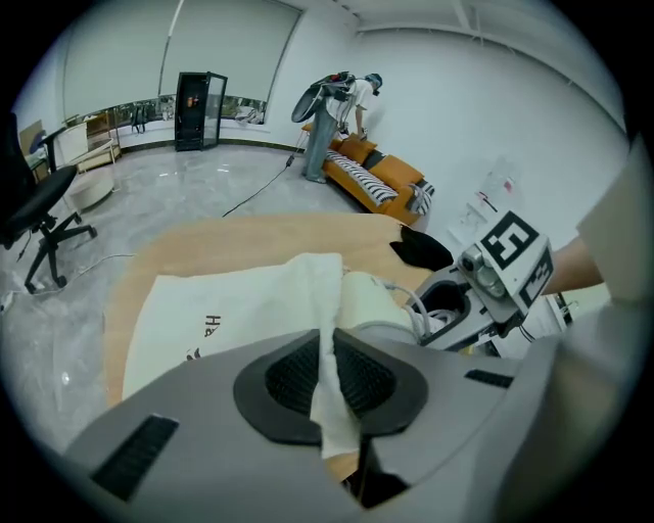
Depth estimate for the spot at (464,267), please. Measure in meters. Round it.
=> 0.15 m
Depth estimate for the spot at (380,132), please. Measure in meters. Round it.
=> 1.73 m
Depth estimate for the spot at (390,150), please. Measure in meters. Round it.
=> 1.71 m
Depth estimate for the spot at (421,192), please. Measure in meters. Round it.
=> 1.18 m
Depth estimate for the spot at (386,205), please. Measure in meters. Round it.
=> 1.29 m
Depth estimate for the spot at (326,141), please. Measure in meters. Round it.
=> 1.49 m
